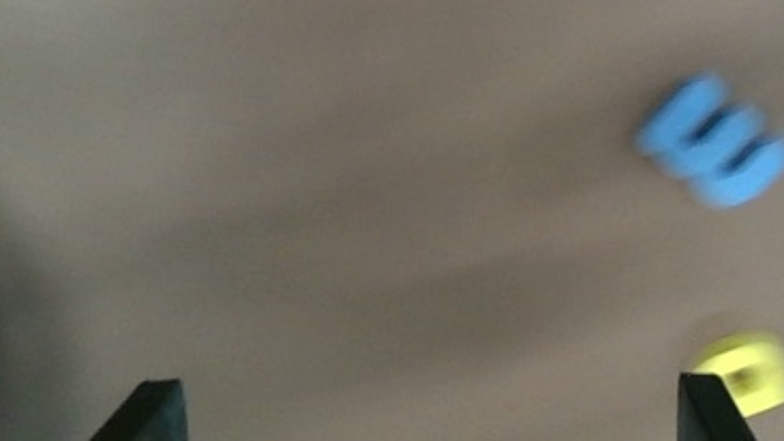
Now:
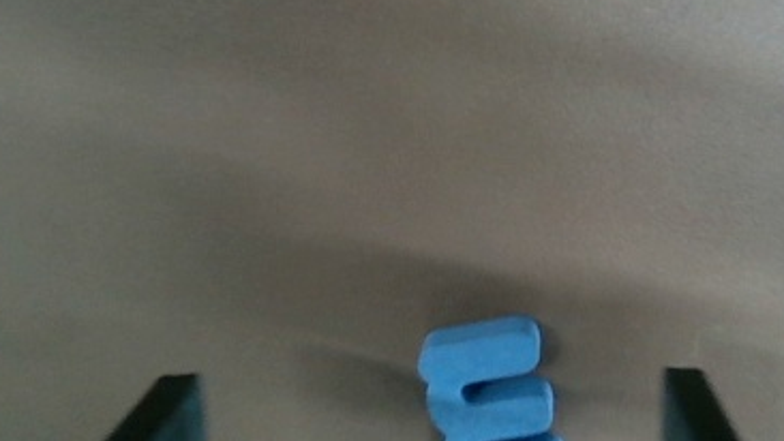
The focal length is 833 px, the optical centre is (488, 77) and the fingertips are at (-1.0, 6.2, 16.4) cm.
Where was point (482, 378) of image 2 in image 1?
[693, 127]
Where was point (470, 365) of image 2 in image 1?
[682, 123]
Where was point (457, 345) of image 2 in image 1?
[667, 118]
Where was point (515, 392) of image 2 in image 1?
[724, 120]
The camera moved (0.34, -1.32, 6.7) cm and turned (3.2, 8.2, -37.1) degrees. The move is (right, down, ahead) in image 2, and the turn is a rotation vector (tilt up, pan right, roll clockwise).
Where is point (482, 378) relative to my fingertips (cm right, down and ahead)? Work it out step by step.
In image 1: (693, 127)
Lens distortion: small
Corrected for the turn = (693, 127) rotated by (-3.2, -8.2, 37.1) degrees = (495, 245)
Parallax in y = 245 - 378 = -133 px
Pixels from centre = 245 - 77 = 168 px
Depth = (focal length × move down - pixels from centre × move ahead) / parallax = (833 × (-1.32) - 168 × 6.7) / (-133) = (-1099.56 - 1125.6) / (-133) = -2225.16 / (-133) = 16.7 cm
Right of the camera = (x - centre x) × depth / focal length = (482 - 488) × 16.7 / 833 = -0.1 cm
Down from the camera = (y - centre y) × depth / focal length = (378 - 77) × 16.7 / 833 = 6.0 cm
From the fingertips = (right, down, depth) - fingertips = (-0.1, 6.0, 16.7) - (-1.0, 6.2, 16.4) = (0.9, -0.2, 0.3) cm
Between the fingers? yes
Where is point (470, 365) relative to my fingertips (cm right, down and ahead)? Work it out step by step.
In image 1: (682, 123)
Lens distortion: small
Corrected for the turn = (682, 123) rotated by (-3.2, -8.2, 37.1) degrees = (488, 235)
Parallax in y = 235 - 365 = -130 px
Pixels from centre = 235 - 77 = 158 px
Depth = (focal length × move down - pixels from centre × move ahead) / parallax = (833 × (-1.32) - 158 × 6.7) / (-130) = (-1099.56 - 1058.6) / (-130) = -2158.16 / (-130) = 16.6 cm
Right of the camera = (x - centre x) × depth / focal length = (470 - 488) × 16.6 / 833 = -0.4 cm
Down from the camera = (y - centre y) × depth / focal length = (365 - 77) × 16.6 / 833 = 5.7 cm
From the fingertips = (right, down, depth) - fingertips = (-0.4, 5.7, 16.6) - (-1.0, 6.2, 16.4) = (0.6, -0.5, 0.2) cm
Between the fingers? yes
